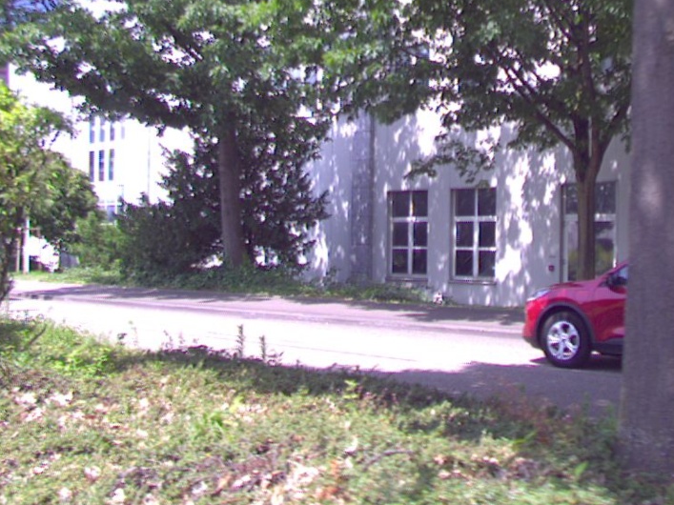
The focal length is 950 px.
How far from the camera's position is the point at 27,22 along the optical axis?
2488 centimetres

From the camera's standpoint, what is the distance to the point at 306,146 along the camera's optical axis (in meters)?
27.8

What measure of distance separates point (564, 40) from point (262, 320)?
8.68 meters

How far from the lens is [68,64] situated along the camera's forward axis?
25668 mm

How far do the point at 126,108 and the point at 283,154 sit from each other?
4563mm

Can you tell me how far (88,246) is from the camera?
120ft

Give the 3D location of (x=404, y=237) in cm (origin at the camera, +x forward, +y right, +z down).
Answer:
(3703, 269, -56)

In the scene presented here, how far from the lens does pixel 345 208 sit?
35.6 metres

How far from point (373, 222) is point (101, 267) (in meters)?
9.92

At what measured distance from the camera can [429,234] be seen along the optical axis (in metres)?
39.0

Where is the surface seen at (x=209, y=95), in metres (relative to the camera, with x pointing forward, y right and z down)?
(25.93, -3.34, -4.10)

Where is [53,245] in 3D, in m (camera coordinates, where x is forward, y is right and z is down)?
(42.36, -11.86, -0.33)

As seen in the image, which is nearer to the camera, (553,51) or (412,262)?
(553,51)

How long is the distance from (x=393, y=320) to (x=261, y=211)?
14.2 meters

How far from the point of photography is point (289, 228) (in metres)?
31.4

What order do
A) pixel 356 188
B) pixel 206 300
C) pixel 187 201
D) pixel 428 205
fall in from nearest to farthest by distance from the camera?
pixel 206 300, pixel 187 201, pixel 428 205, pixel 356 188

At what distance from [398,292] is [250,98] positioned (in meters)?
6.79

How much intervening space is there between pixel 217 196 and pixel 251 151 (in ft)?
8.41

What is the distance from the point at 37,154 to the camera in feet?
25.3

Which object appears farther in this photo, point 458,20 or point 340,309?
point 340,309

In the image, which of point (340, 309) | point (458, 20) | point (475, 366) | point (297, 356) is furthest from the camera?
point (340, 309)

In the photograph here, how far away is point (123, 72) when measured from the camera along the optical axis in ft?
80.2

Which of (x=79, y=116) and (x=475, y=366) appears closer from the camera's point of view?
(x=79, y=116)
